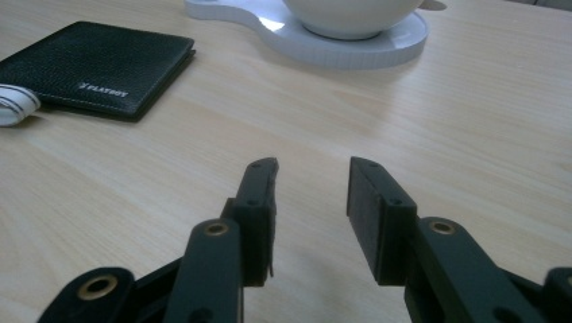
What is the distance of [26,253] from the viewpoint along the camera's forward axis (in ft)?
0.406

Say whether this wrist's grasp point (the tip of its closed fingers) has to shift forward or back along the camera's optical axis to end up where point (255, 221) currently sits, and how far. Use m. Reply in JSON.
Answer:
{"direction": "back", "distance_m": 0.039}

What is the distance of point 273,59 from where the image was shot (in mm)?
253

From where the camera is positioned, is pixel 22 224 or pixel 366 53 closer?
pixel 22 224

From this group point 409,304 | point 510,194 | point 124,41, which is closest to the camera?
point 409,304

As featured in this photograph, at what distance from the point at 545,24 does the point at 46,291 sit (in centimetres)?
50.0

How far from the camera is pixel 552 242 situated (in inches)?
5.31

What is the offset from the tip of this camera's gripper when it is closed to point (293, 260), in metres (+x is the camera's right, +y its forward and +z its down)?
(-0.005, 0.013, 0.036)

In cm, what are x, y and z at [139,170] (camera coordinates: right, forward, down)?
(-7.9, 15.9, 0.5)

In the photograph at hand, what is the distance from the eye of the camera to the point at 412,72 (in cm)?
24.5

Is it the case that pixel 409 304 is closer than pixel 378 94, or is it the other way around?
pixel 409 304

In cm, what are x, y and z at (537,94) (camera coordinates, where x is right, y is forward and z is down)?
(19.6, 22.6, -5.2)

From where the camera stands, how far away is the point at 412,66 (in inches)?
9.89

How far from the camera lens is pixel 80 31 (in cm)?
24.4

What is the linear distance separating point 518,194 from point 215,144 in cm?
16.9

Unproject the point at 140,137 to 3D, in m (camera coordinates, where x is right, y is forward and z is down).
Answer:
(-0.087, 0.177, -0.014)

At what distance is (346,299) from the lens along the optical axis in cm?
11.5

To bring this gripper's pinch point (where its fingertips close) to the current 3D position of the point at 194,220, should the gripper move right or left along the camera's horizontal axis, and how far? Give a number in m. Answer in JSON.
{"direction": "left", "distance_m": 0.052}

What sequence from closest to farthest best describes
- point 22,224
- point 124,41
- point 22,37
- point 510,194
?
point 22,224, point 510,194, point 124,41, point 22,37

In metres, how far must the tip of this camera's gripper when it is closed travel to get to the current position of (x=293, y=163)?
0.054

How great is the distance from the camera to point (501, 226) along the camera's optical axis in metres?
0.140

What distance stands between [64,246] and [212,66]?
0.166m

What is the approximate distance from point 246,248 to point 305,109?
14.2 centimetres

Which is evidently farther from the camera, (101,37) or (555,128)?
(101,37)

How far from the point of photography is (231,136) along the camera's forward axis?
0.593ft

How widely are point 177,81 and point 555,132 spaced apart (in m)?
0.266
